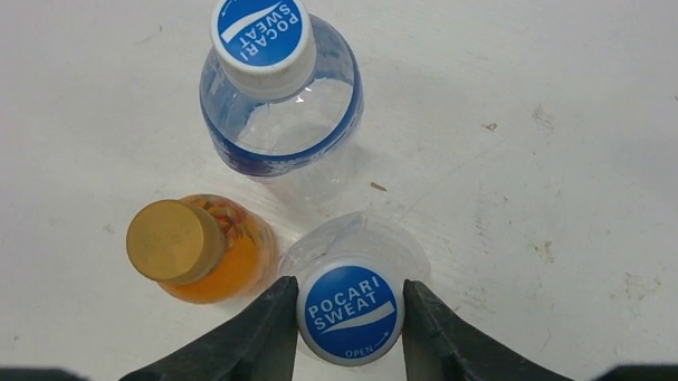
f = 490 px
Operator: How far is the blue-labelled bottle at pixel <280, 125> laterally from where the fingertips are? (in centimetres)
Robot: left: 2.5
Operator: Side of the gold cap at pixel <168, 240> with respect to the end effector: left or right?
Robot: left
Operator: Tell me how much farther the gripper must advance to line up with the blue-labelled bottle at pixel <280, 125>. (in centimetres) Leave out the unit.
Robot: 5.7
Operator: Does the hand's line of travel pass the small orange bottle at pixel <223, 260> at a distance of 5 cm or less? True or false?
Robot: false
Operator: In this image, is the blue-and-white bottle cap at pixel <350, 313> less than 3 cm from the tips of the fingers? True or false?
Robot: true
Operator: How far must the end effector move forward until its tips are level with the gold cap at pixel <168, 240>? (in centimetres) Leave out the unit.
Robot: 5.7
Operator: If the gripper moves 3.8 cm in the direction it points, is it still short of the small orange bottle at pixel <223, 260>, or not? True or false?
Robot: true
